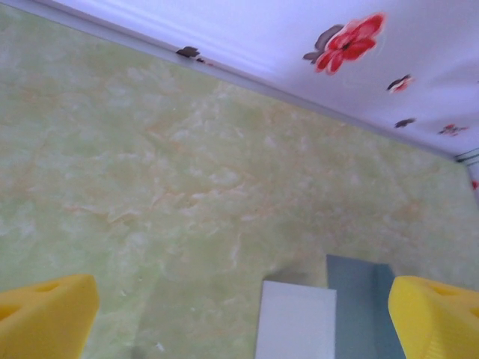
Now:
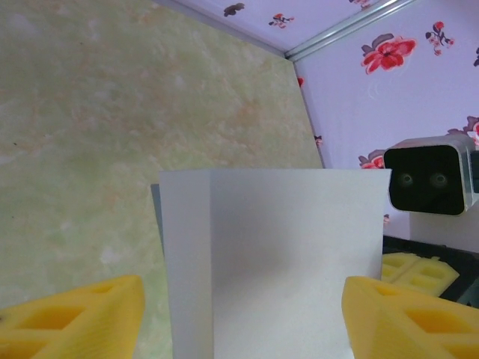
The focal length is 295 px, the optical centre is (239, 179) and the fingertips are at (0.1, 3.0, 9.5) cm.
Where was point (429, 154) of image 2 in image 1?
out of view
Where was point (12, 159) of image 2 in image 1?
[253, 218]
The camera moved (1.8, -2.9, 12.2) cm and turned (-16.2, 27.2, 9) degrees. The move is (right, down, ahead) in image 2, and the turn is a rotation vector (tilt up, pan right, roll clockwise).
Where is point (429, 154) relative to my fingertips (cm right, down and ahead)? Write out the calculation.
In image 1: out of view, so can't triangulate
Estimated depth: about 16.2 cm
Right of the camera = (x - centre x) * depth / focal length = (429 - 239) * 16.2 / 295 = 10.4 cm
Down from the camera = (y - centre y) * depth / focal length = (154 - 179) * 16.2 / 295 = -1.4 cm
From the fingertips = (right, down, depth) - fingertips = (10.4, -1.4, 16.2) - (0.1, 3.0, 9.5) = (10.3, -4.4, 6.7) cm
Would the fingertips close on that exact spot? no
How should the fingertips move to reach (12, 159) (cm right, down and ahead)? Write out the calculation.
In image 1: (253, 218)
Lens distortion: small
Without the rotation = (253, 218) rotated by (16.2, -27.2, -9) degrees = (104, 142)
Shift in x = 104 - 12 = 92 px
Pixels from centre = 104 - 239 = -135 px
Depth = (focal length * move right - pixels from centre * move ahead) / shift = (295 * 1.8 - (-135) * 12.2) / 92 = (531 - (-1647)) / 92 = 2178 / 92 = 23.7 cm
Right of the camera: about -18.5 cm
Down from the camera: about -1.6 cm
From the fingertips = (right, down, depth) - fingertips = (-18.5, -1.6, 23.7) - (0.1, 3.0, 9.5) = (-18.6, -4.6, 14.2) cm
Would the fingertips close on that exact spot? no
